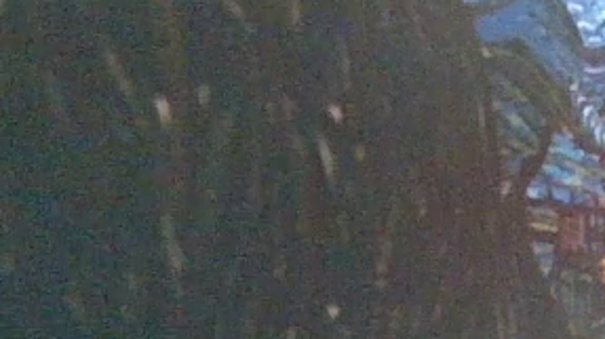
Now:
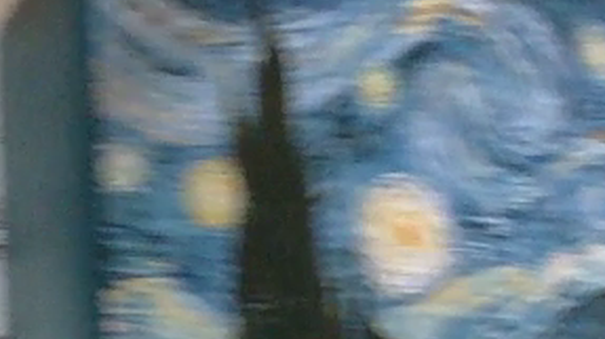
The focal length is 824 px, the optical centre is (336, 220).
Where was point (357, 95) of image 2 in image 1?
out of view
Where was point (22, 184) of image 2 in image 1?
out of view
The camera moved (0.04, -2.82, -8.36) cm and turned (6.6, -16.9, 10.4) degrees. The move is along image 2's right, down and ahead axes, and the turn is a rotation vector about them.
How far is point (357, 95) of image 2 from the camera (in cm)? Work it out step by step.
Match in image 1: out of view, so can't triangulate
Depth ~ 15.5 cm
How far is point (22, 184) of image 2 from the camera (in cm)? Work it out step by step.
Match in image 1: out of view, so can't triangulate
Depth ~ 17.7 cm
